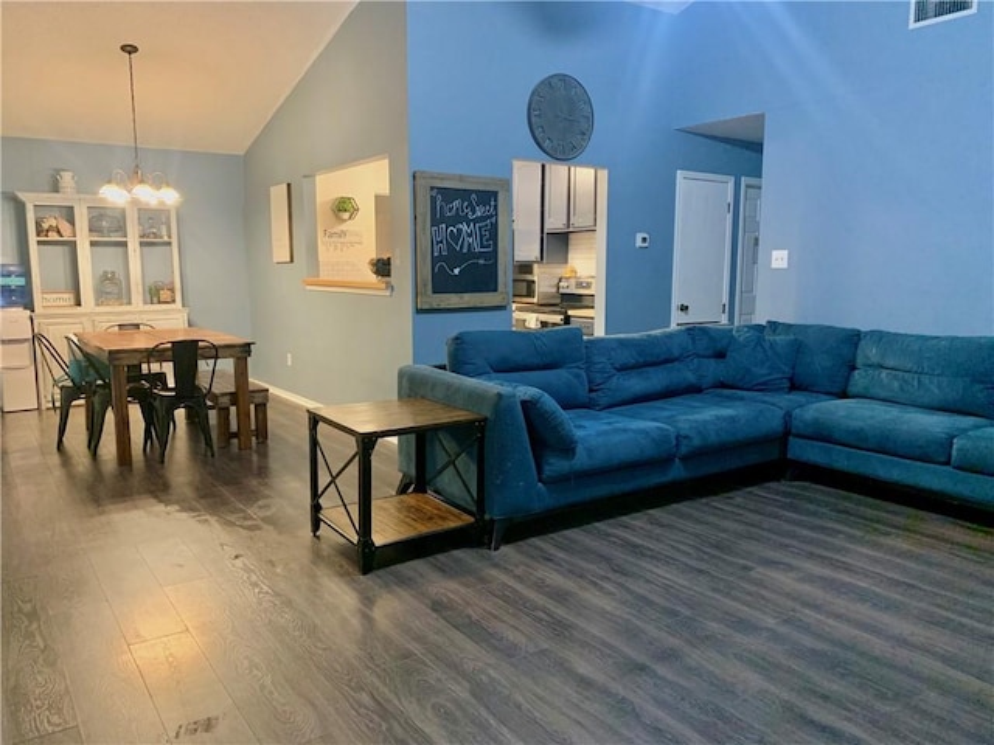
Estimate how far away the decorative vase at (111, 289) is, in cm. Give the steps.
Edges: (110, 270), (110, 305)
True size ≈ 33.8 cm
Apparent size = 305 - 270 = 35 px
Focal length ≈ 740 px
Depth = focal length × true size / apparent size = 740 × 33.8 / 35 = 714.6 cm
